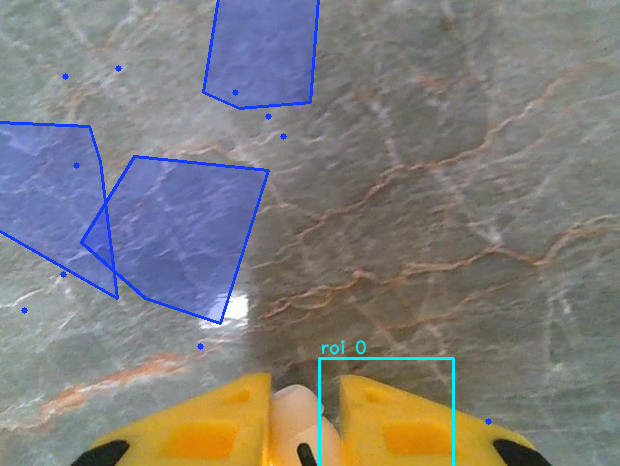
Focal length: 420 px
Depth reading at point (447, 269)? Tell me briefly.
3.2 in, roughly.
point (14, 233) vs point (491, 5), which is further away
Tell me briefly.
Point (14, 233), by depth.
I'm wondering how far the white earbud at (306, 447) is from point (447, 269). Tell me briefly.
About 1.8 in apart.
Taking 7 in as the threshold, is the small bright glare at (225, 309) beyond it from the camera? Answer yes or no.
no
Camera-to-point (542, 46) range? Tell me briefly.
It's 2.6 in away.
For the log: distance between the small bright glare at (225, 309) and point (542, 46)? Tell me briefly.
Around 3.0 in.
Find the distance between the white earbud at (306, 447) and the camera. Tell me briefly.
About 3.4 in from the camera.
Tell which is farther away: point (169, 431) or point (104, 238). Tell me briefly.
Point (104, 238) is the more distant one.
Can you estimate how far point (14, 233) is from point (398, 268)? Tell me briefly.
Roughly 3.5 in in a straight line.
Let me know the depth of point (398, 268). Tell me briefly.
It's 3.2 in away.
